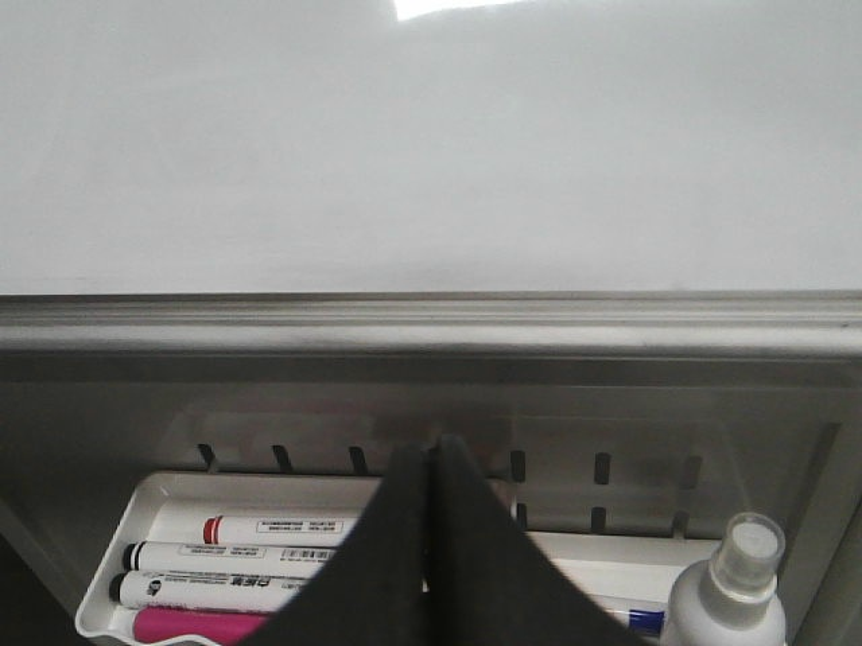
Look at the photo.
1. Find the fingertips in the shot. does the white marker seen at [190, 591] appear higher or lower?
lower
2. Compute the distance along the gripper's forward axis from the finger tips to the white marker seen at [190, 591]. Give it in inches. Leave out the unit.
5.9
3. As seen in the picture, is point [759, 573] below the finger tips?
yes
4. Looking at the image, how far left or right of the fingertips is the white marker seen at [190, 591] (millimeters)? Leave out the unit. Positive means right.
-114
